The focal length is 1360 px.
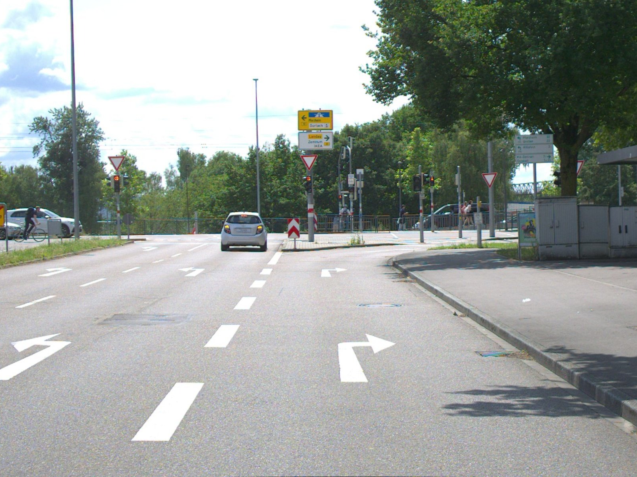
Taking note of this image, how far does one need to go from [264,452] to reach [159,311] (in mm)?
12333

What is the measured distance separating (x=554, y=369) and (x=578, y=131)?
2652cm

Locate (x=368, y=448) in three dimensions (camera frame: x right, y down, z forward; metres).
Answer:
(0.33, 1.35, 8.82)

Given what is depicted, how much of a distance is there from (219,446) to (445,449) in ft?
4.81

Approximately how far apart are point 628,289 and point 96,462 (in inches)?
628

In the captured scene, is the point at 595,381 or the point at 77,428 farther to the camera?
the point at 595,381

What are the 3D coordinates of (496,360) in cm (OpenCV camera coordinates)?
(185, 127, 1422)

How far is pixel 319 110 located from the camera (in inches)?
2536

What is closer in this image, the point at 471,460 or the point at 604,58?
the point at 471,460

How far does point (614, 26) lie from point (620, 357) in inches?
832

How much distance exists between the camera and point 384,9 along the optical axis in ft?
123

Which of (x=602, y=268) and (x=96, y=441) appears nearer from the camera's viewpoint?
(x=96, y=441)

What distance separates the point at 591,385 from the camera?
38.6 feet

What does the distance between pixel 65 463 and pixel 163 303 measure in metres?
14.5

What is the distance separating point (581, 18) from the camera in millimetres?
33725

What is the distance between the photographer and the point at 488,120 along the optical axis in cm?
4457

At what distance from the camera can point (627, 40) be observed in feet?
110

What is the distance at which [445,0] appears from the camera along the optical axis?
37.0 m

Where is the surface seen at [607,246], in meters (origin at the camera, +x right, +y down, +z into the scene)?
(7.40, 0.20, 34.81)

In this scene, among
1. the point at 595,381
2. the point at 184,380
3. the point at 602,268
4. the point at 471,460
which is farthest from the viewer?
the point at 602,268

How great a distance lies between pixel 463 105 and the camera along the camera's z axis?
38.0 meters

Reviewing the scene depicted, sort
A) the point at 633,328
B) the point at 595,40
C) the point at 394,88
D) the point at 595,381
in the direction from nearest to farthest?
the point at 595,381, the point at 633,328, the point at 595,40, the point at 394,88

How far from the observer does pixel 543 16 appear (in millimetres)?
36445
